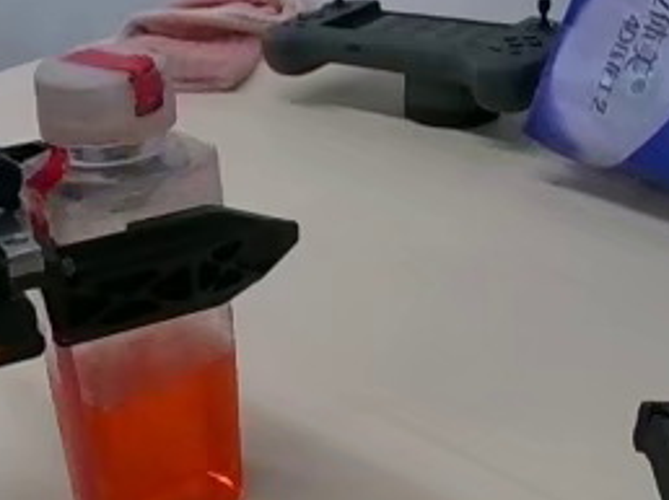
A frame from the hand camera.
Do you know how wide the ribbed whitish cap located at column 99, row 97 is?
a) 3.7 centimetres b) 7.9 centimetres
a)
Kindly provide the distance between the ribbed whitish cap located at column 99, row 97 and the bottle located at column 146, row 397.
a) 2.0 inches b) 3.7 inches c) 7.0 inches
b)
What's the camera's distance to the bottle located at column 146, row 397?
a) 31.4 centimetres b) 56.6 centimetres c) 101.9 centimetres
a)
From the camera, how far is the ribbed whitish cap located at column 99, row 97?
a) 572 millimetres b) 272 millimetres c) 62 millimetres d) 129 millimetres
b)
